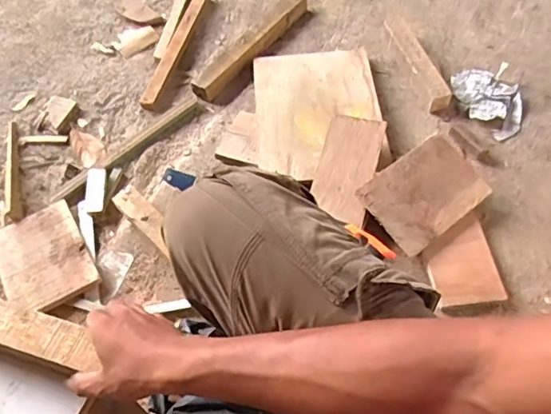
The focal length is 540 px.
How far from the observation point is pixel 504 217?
0.938 m

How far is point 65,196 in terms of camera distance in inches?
39.83

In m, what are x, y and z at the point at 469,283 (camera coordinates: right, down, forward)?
(0.309, 0.121, 0.858)

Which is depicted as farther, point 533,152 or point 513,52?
point 513,52

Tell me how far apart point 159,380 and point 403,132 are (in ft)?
2.528

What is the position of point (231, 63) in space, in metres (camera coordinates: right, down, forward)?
(-0.093, -0.301, 1.133)

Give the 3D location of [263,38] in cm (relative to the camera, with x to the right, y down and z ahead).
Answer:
(-2.7, -36.5, 117.3)

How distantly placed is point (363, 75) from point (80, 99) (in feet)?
1.968

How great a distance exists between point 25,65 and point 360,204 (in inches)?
32.50

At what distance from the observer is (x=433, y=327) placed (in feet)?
1.210

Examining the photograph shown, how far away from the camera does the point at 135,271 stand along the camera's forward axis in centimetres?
91.3

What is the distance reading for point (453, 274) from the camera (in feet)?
2.839

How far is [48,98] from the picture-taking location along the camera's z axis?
115.4 centimetres

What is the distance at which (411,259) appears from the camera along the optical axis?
0.900m

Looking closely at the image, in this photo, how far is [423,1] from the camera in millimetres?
1235

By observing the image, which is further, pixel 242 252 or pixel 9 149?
pixel 9 149

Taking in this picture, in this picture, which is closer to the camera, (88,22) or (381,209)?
(381,209)

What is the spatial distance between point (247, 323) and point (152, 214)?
1.631 ft

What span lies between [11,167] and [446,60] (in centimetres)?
91.2

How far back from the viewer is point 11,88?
3.881 feet

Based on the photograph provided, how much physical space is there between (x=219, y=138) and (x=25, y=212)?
1.270ft

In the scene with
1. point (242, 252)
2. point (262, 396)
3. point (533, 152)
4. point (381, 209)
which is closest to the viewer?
point (262, 396)

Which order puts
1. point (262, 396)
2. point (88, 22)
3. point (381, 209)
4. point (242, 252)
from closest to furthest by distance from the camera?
point (262, 396), point (242, 252), point (381, 209), point (88, 22)
